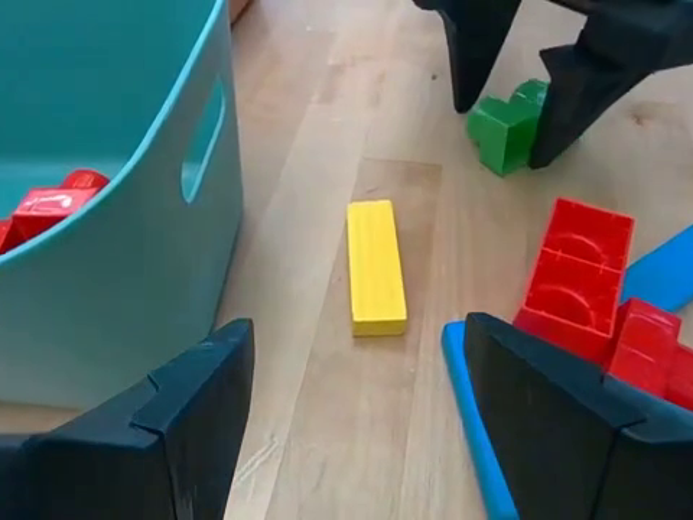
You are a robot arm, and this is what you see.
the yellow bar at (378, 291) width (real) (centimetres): 2.3
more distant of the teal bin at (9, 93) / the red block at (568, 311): teal bin
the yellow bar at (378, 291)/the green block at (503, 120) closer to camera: yellow bar
